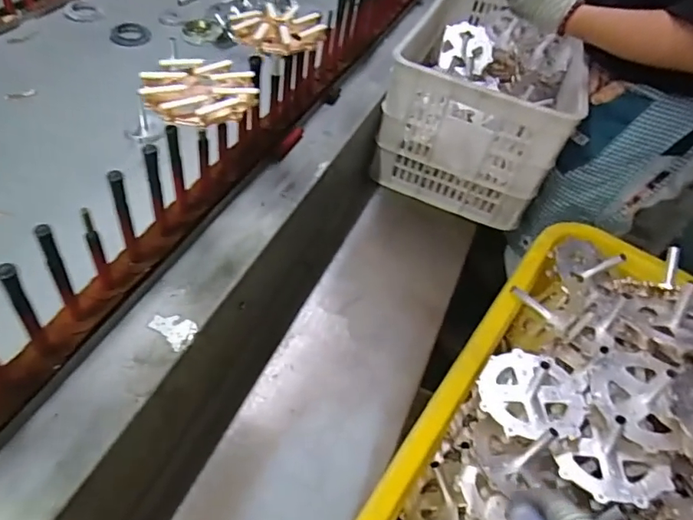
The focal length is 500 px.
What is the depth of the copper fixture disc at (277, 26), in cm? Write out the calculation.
Opposite edges: (227, 23), (325, 37)
Actual size ≈ 14.4 cm
Size in pixels = sqrt((325 - 227)^2 + (37 - 23)^2) = 99 px
Depth = focal length * actual size / size in pixels = 500 * 14.4 / 99 = 72.7 cm
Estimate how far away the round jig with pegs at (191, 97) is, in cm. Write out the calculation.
Opposite edges: (138, 90), (259, 93)
Actual size ≈ 14.8 cm
Size in pixels = sqrt((259 - 138)^2 + (93 - 90)^2) = 121 px
Depth = focal length * actual size / size in pixels = 500 * 14.8 / 121 = 61.2 cm
